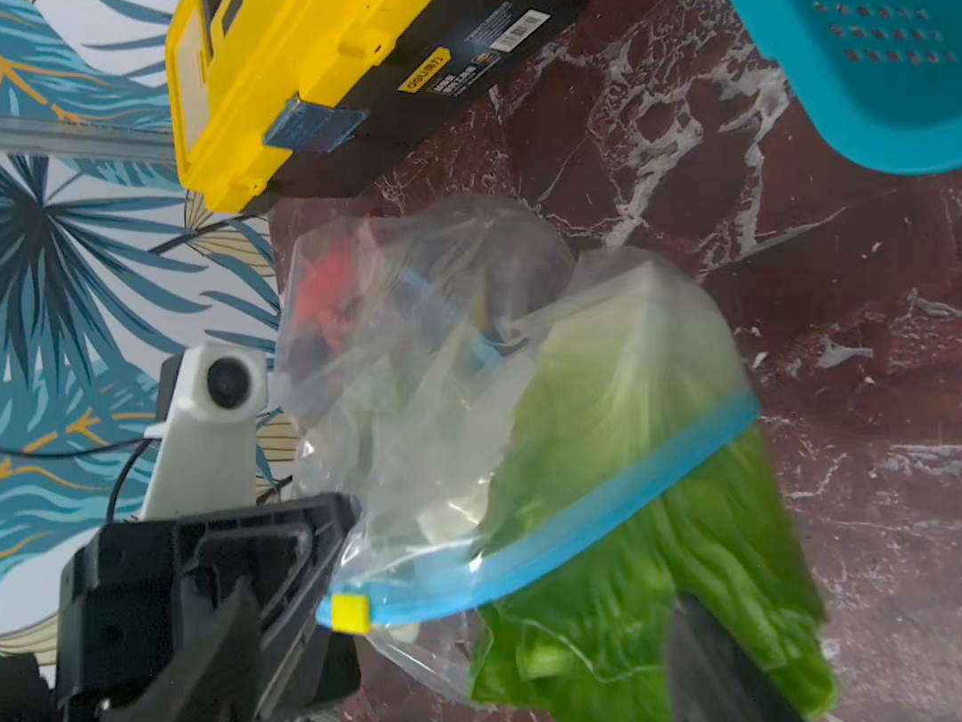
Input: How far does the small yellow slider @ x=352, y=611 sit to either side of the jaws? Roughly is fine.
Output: Centering the tool tip on the small yellow slider @ x=352, y=611 calls for a sideways translation of 3 centimeters left.
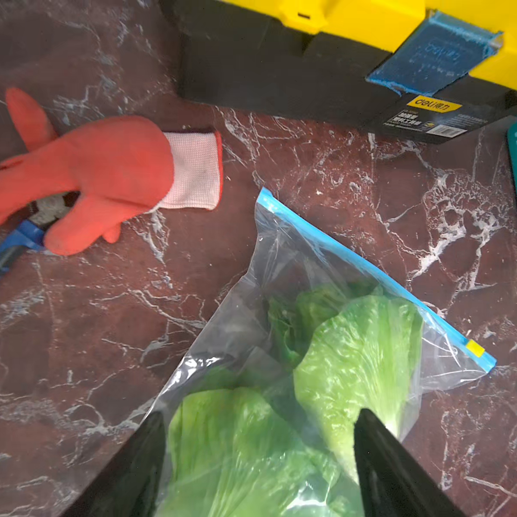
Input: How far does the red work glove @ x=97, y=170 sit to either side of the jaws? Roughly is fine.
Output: Centering the tool tip on the red work glove @ x=97, y=170 calls for a sideways translation of 12 centimeters left.
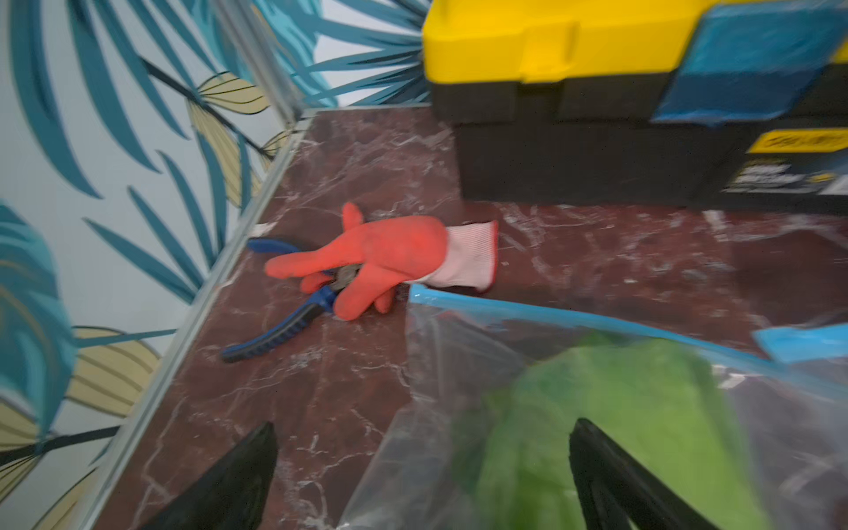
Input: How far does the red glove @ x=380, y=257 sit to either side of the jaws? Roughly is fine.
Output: Centering the tool tip on the red glove @ x=380, y=257 calls for a sideways translation of 4 centimeters left.
